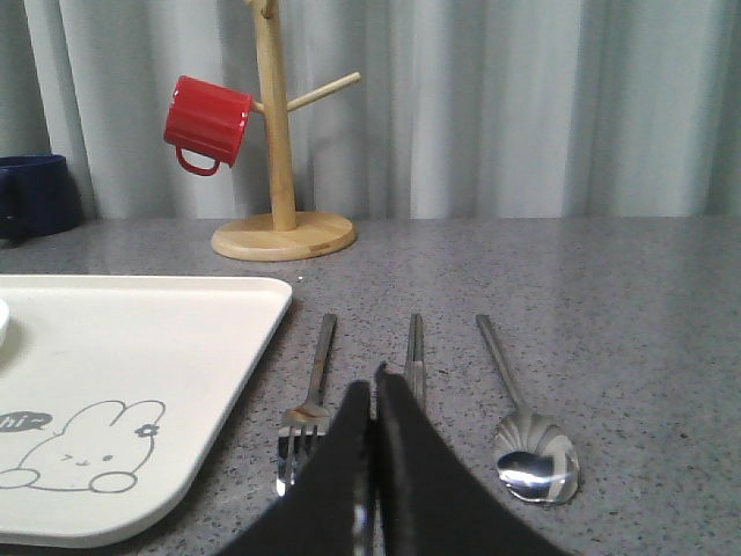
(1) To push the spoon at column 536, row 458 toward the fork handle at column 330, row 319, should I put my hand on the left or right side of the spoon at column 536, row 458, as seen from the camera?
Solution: right
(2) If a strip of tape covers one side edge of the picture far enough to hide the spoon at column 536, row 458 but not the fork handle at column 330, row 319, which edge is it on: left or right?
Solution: right
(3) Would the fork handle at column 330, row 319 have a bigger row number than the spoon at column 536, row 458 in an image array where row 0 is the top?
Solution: no
